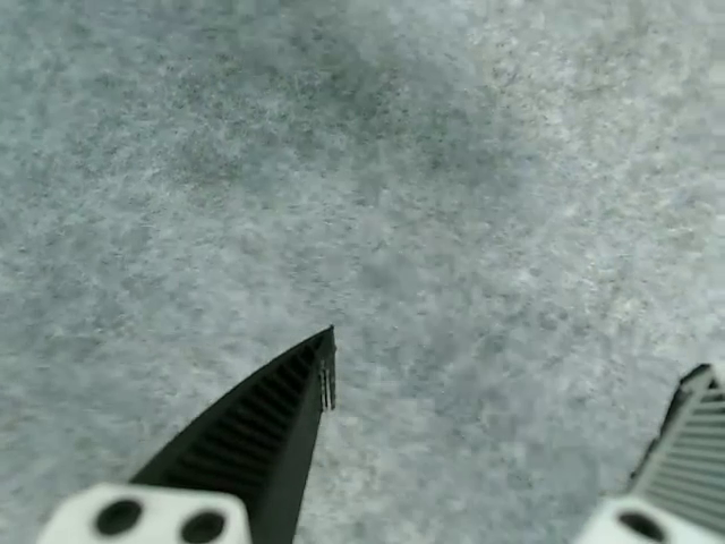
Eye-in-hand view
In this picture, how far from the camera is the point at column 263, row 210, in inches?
6.3 in.
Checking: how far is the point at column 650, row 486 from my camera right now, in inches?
3.1 in.
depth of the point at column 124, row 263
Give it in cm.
16.4 cm.
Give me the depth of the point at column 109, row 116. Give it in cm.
15.7 cm.
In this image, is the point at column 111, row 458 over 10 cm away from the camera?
Yes.
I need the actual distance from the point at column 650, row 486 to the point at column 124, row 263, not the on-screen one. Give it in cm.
15.2 cm.
